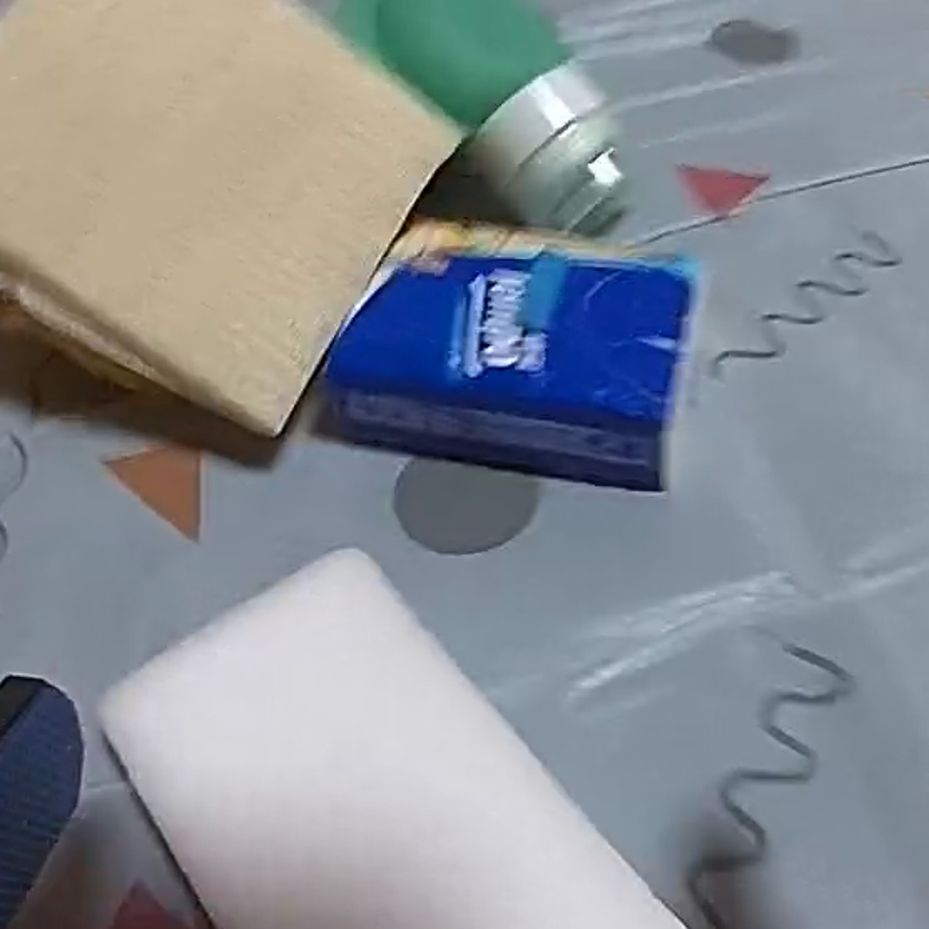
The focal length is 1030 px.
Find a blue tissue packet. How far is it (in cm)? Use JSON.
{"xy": [517, 370], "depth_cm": 20.8}
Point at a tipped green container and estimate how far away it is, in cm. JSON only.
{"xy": [500, 86], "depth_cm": 24.7}
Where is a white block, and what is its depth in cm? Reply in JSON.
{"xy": [400, 888], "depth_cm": 15.0}
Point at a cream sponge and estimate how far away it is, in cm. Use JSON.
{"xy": [166, 169], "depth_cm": 20.7}
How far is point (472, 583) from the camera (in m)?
0.203
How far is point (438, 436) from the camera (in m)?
0.220
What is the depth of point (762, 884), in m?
0.155
